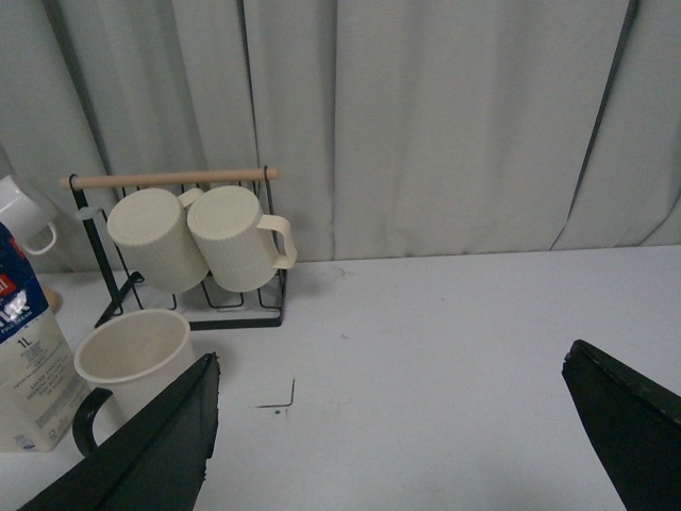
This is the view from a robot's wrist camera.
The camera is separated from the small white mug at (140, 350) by 41.4 centimeters.
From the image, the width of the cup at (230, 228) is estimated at 8.4 centimeters.
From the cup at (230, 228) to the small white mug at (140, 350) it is 14.9 centimeters.
